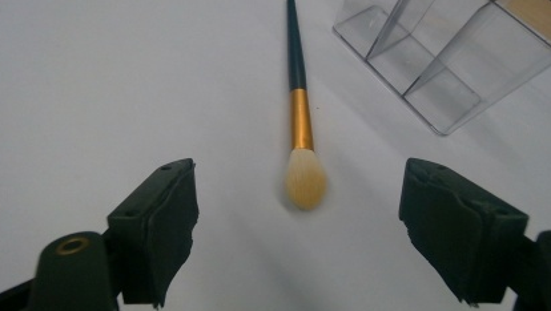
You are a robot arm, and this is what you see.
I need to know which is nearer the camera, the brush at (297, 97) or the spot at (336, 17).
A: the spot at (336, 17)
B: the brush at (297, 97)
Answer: B
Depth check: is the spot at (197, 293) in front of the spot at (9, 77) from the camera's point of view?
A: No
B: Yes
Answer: B
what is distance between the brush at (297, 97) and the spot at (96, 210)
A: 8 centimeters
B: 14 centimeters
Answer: B
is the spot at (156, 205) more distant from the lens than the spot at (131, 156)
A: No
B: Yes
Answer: A
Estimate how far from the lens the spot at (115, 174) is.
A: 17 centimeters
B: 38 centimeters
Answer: A
